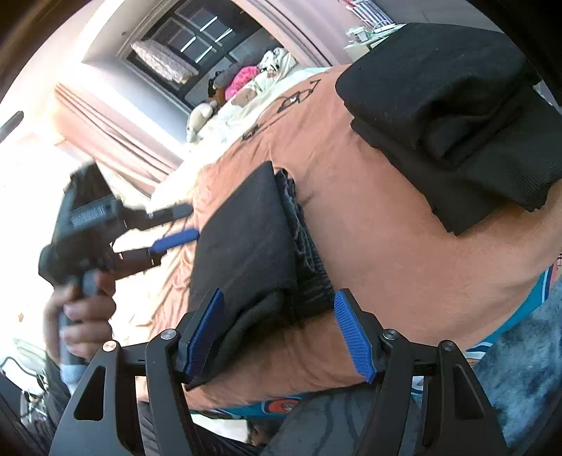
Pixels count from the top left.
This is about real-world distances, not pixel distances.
the spot at pixel (147, 156) to the spot at pixel (399, 310) straight line ... 2148 millimetres
the spot at pixel (326, 61) to the spot at pixel (338, 152) straight line ... 1529 millimetres
the spot at pixel (290, 157) to the spot at pixel (287, 67) straight line ... 1495 millimetres
distance from camera to the spot at pixel (287, 67) ... 1410 millimetres
